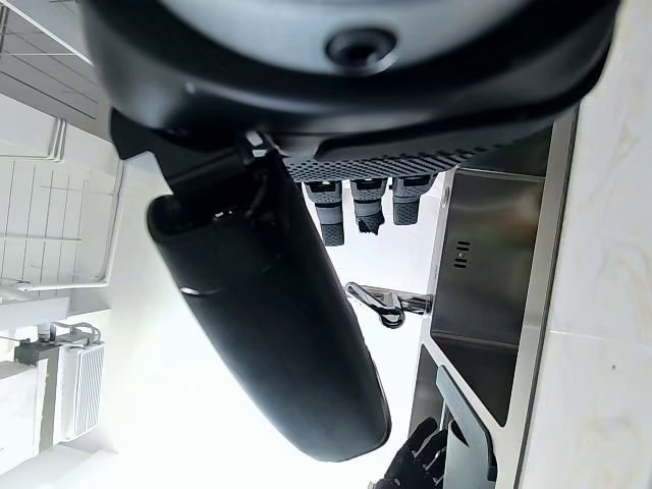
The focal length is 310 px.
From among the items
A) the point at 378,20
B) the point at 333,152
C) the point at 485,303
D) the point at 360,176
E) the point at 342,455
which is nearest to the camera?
the point at 378,20

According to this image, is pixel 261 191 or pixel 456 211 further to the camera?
pixel 456 211

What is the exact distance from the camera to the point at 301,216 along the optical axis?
65mm

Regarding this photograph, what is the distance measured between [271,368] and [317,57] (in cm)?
6.0

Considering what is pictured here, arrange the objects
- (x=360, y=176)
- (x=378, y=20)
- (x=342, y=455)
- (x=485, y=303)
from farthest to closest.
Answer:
(x=485, y=303)
(x=360, y=176)
(x=342, y=455)
(x=378, y=20)

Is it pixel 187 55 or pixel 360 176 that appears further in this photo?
pixel 360 176

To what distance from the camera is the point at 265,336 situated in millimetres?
66

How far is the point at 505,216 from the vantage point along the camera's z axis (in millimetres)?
481

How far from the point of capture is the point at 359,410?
0.079m

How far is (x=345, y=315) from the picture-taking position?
0.240 feet

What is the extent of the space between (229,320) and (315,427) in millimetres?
38

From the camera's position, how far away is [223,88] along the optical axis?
0.046 meters

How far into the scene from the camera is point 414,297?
529mm

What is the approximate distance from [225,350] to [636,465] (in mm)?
173

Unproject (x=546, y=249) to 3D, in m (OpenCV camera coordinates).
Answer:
(0.157, -0.003, 0.221)

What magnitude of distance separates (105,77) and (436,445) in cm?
46.4

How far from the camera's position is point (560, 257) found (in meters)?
0.198

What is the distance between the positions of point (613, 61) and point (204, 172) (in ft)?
0.653

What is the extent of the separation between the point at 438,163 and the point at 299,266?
48 millimetres

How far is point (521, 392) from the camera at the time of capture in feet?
0.718

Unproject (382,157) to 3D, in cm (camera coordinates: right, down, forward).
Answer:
(1.2, -2.1, 6.6)

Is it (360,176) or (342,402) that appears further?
(360,176)

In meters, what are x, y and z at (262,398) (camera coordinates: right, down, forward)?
(-0.015, 0.035, 0.074)
